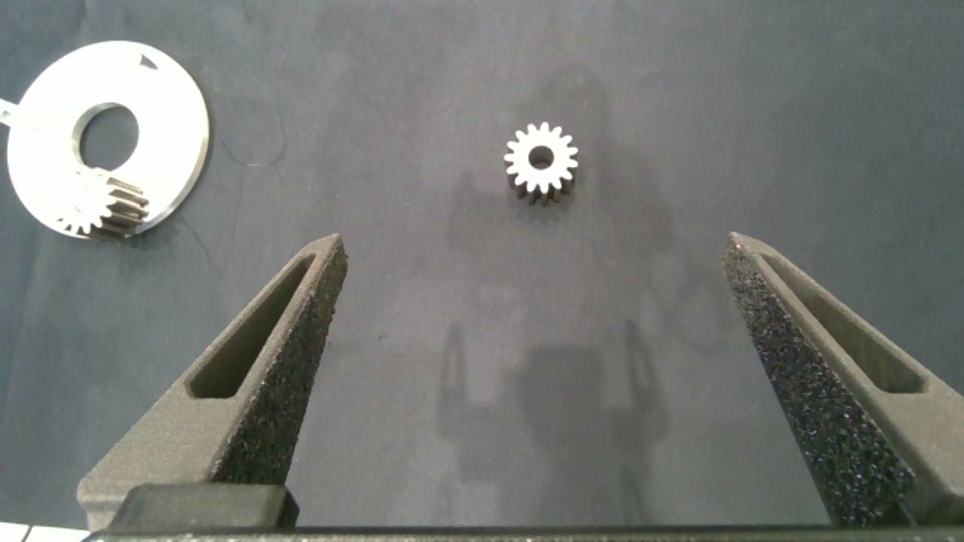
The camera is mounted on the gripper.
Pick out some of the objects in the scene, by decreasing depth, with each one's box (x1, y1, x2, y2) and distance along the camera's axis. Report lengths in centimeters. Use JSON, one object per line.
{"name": "silver metal ring", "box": [0, 42, 209, 236], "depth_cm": 32.3}
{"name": "small metal gear", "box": [57, 169, 148, 239], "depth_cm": 29.3}
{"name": "small metal gear", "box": [505, 122, 578, 205], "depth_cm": 29.1}

